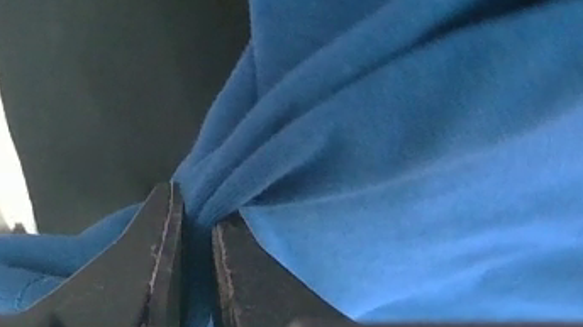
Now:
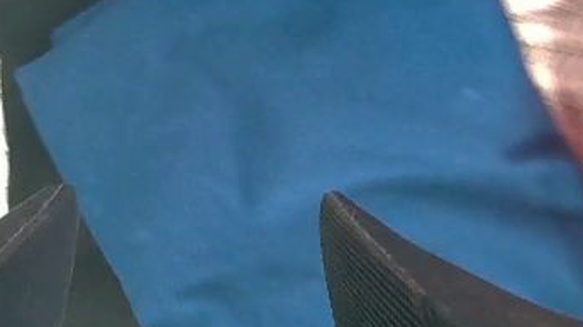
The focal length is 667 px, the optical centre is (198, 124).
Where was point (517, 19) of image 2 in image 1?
out of view
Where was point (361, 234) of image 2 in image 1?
on the gripper
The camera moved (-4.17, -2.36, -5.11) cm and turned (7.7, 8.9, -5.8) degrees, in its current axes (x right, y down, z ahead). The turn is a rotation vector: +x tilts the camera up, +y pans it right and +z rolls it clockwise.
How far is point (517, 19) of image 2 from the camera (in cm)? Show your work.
Same point in image 1: out of view, so can't triangulate
Depth: about 27.9 cm
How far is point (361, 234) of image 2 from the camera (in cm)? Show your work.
Same point in image 1: it moves with the camera, so can't triangulate
Depth: about 11.3 cm
